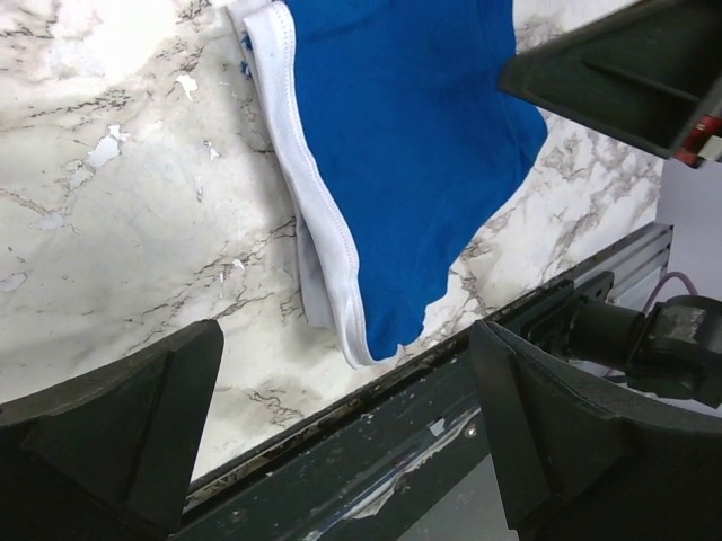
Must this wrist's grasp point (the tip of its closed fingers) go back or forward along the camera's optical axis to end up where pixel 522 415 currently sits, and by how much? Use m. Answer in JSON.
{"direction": "back", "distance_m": 0.048}

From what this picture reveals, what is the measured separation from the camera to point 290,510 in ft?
0.851

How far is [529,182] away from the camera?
362mm

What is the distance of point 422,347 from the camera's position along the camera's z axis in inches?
12.24

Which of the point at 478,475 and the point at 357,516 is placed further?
the point at 478,475

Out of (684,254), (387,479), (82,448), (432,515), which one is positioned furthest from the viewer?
(684,254)

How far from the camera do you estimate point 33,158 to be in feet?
0.477

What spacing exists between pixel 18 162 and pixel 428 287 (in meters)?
0.213

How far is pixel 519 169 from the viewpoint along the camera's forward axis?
0.325 metres

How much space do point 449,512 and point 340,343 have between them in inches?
9.52

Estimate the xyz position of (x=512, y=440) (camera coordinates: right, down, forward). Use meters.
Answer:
(0.036, 0.040, 0.108)

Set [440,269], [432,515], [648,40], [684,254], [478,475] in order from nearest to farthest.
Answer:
[648,40] < [440,269] < [432,515] < [478,475] < [684,254]

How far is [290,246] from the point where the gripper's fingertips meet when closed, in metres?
0.084

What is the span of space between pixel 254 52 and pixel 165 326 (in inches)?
4.67

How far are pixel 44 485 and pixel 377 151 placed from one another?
203 mm

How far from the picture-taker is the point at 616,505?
65 millimetres

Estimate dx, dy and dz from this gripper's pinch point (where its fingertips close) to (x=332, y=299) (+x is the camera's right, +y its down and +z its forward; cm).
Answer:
(-1.0, -0.7, 7.2)

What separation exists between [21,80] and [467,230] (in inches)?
9.63

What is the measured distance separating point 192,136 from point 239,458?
0.158 metres

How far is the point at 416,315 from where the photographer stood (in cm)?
27.5

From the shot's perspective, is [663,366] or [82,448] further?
[663,366]

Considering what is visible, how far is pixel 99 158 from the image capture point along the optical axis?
15.8cm

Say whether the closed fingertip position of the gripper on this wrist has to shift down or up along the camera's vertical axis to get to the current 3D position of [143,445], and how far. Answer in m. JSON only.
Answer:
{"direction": "down", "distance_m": 0.018}

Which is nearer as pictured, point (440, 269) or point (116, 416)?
point (116, 416)

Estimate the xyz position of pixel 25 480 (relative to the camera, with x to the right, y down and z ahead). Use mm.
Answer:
(-49, 29, 63)

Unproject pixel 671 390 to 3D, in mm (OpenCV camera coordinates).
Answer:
(259, 97, 368)

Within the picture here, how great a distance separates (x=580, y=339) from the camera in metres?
0.440
